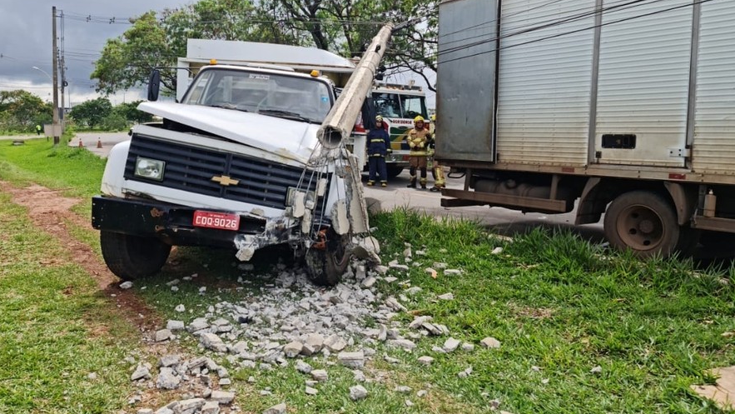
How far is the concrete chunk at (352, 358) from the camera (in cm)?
381.1
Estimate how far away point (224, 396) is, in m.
3.30
